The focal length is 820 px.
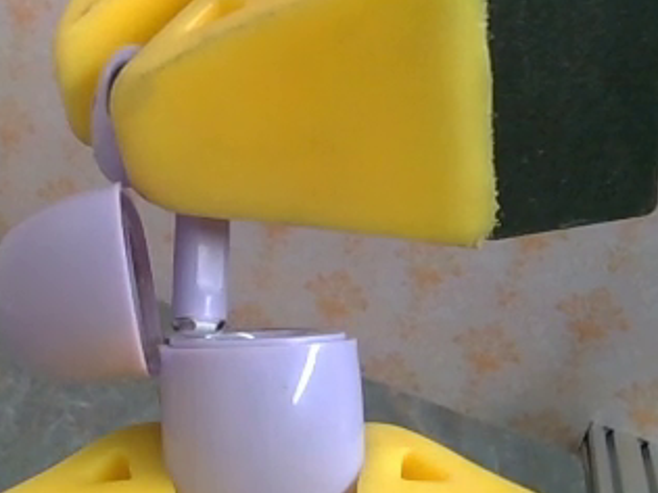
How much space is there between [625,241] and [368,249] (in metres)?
0.211

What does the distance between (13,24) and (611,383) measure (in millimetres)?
625

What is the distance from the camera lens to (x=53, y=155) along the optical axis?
0.776 m

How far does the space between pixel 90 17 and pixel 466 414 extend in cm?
72.5

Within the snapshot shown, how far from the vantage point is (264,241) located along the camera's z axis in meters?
0.758

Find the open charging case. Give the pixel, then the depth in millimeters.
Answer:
(255, 443), 74 millimeters

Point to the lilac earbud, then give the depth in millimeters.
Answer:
[199, 266], 86 millimeters

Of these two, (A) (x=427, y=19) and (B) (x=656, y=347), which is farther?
(B) (x=656, y=347)

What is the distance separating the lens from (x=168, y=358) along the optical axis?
7.8 cm

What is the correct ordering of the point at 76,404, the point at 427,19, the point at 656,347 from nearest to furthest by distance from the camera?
1. the point at 427,19
2. the point at 76,404
3. the point at 656,347

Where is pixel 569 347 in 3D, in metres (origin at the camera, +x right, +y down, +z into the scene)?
(0.203, 0.085, 0.733)

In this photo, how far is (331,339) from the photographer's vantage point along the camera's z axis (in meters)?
0.078

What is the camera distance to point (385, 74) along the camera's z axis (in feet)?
0.251

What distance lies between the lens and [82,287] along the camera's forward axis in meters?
0.077

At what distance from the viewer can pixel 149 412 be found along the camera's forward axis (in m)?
0.605

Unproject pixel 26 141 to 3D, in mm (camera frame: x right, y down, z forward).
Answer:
(-297, -103, 777)

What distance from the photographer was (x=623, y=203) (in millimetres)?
103

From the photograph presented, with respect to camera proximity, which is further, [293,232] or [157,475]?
[293,232]

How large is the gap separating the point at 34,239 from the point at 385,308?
68.2cm
